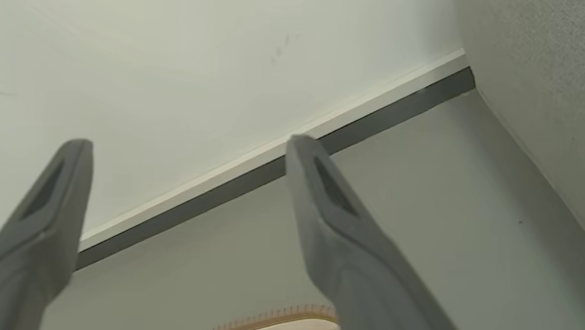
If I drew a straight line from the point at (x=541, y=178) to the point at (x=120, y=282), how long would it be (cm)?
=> about 63.8 cm
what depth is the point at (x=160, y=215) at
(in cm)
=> about 83.4 cm
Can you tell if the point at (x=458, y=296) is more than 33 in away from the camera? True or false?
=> false
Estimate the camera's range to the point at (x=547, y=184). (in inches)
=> about 23.5 in
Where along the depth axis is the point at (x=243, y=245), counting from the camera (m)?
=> about 0.754 m
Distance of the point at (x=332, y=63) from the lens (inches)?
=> about 26.4 in
